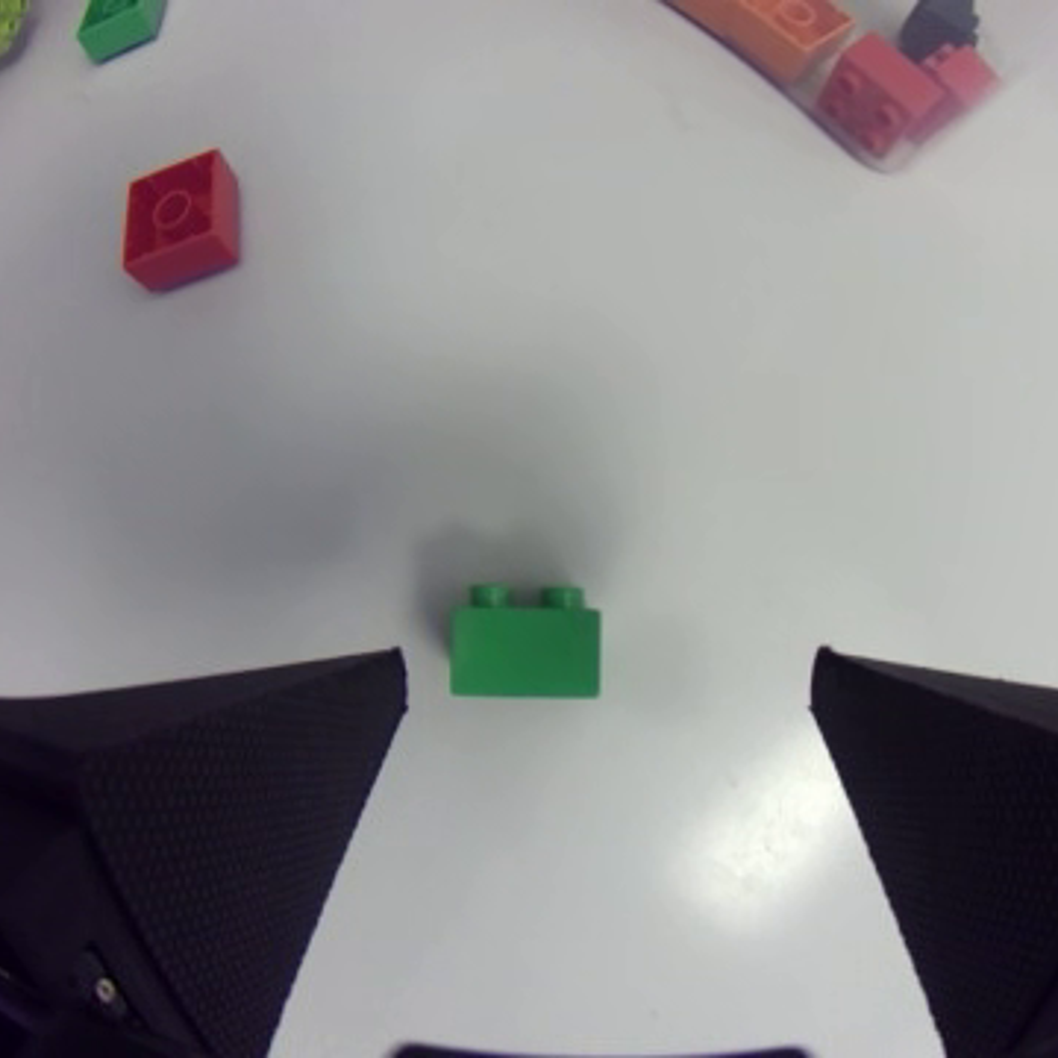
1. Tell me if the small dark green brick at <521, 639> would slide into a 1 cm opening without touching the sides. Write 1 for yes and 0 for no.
0
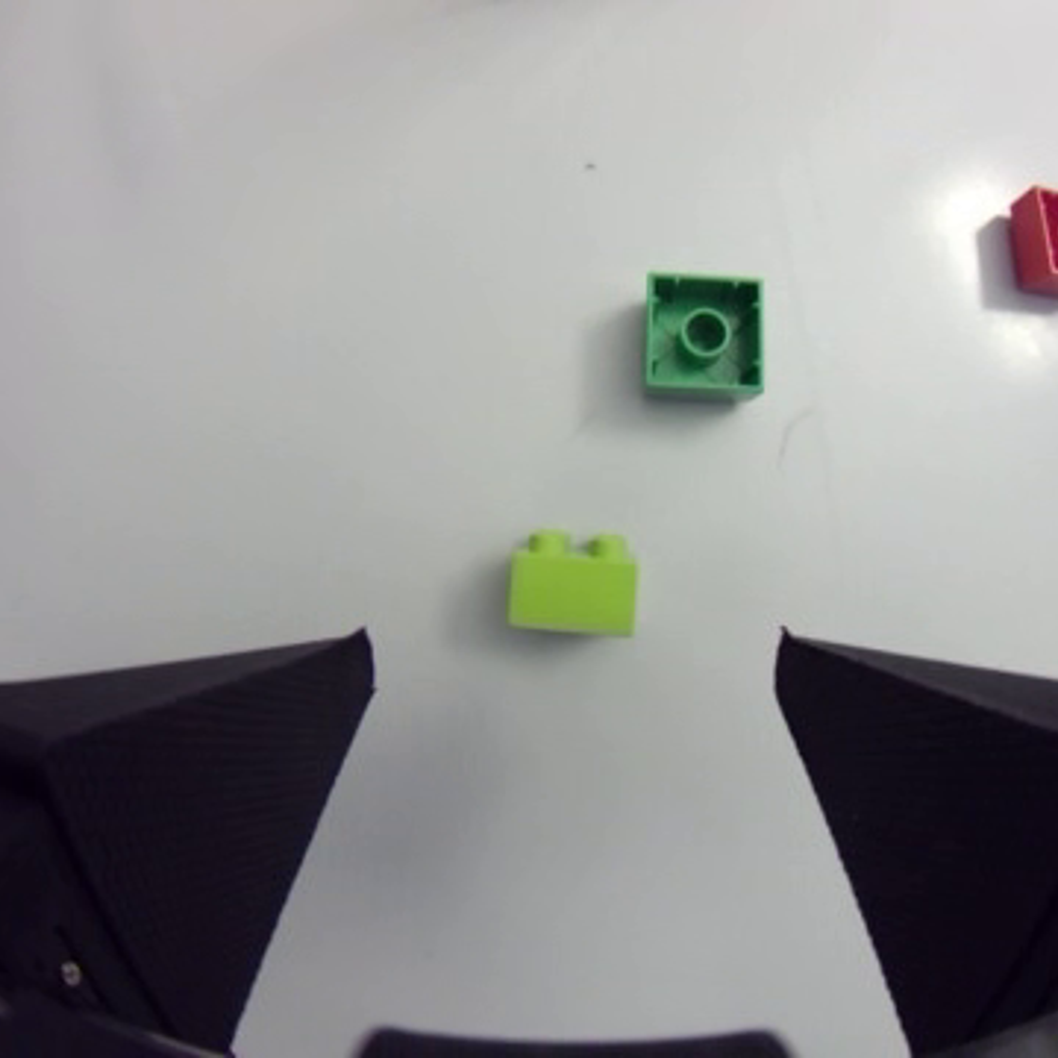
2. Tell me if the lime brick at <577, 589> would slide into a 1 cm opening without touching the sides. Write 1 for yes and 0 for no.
0
